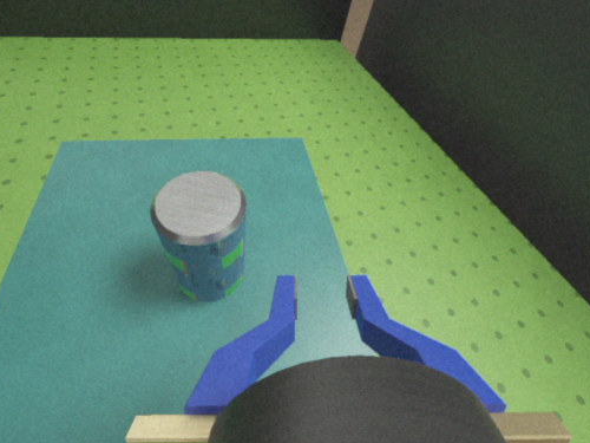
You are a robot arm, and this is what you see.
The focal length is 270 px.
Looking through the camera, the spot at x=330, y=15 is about 63 centimetres away.
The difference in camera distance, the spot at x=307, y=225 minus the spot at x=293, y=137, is -9 centimetres.
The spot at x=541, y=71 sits 39 centimetres from the camera.
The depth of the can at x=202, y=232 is 18 centimetres.
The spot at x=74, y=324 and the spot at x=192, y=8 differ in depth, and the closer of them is the spot at x=74, y=324.
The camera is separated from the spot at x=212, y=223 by 19 centimetres.
